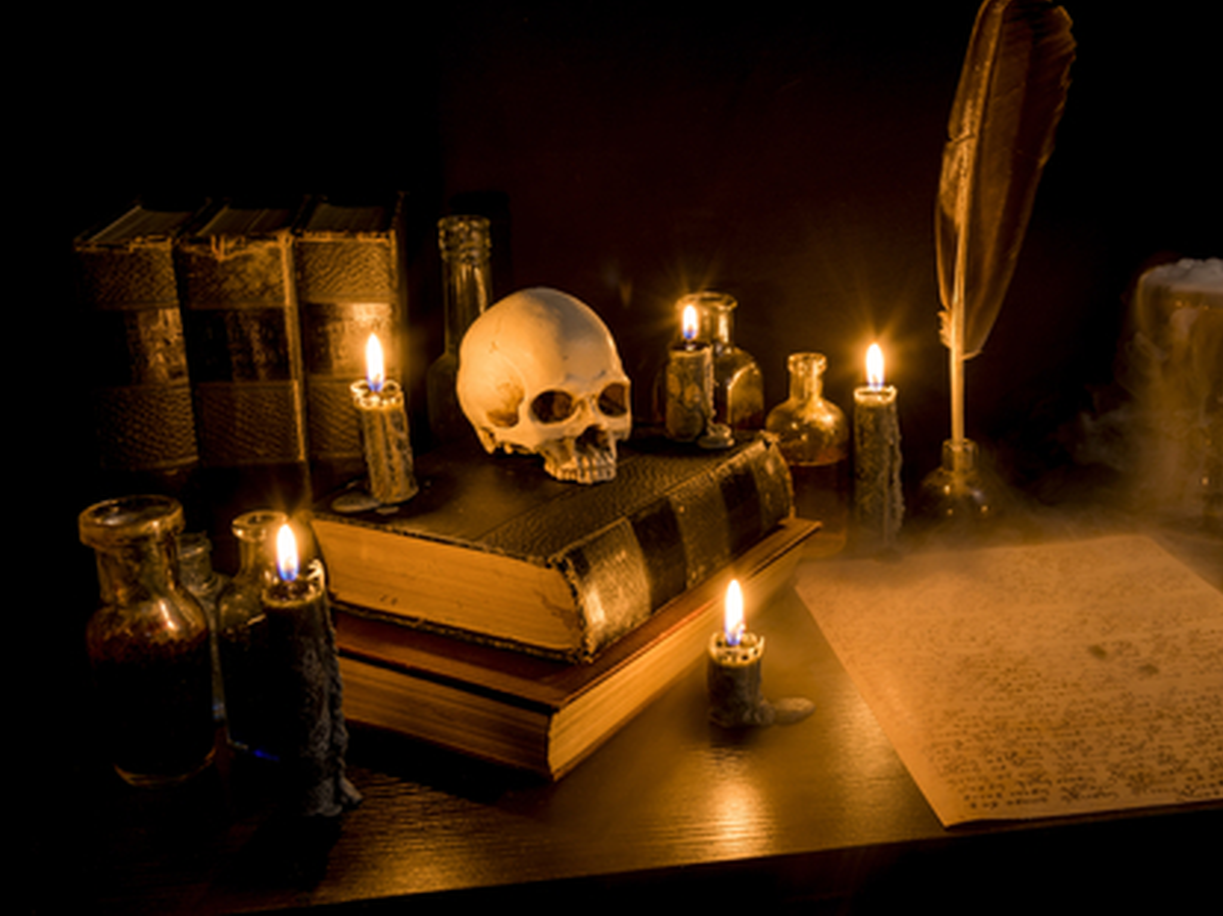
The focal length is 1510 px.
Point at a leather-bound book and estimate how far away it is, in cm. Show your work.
Location: (555, 540)
Endpoints: (331, 575), (791, 505)
Apparent size = √((791 − 331)² + (575 − 505)²) = 465 px
Physical size ≈ 18.6 cm
Depth = focal length × physical size ÷ apparent size = 1510 × 18.6 ÷ 465 = 60.4 cm
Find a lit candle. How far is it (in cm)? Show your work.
Location: (305, 684)
Endpoints: (287, 522), (319, 814)
Apparent size = √((319 − 287)² + (814 − 522)²) = 294 px
Physical size ≈ 10.4 cm
Depth = focal length × physical size ÷ apparent size = 1510 × 10.4 ÷ 294 = 53.4 cm
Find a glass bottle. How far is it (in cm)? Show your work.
Location: (148, 643)
Endpoints: (128, 499), (166, 781)
Apparent size = √((166 − 128)² + (781 − 499)²) = 285 px
Physical size ≈ 10.6 cm
Depth = focal length × physical size ÷ apparent size = 1510 × 10.6 ÷ 285 = 56.2 cm
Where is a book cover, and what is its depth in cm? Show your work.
Location: (531, 684)
Endpoints: (349, 720), (791, 578)
Apparent size = √((791 − 349)² + (720 − 578)²) = 464 px
Physical size ≈ 17.7 cm
Depth = focal length × physical size ÷ apparent size = 1510 × 17.7 ÷ 464 = 57.6 cm
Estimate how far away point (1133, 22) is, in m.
0.809
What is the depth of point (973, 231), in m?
0.765
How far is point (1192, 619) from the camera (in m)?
0.685
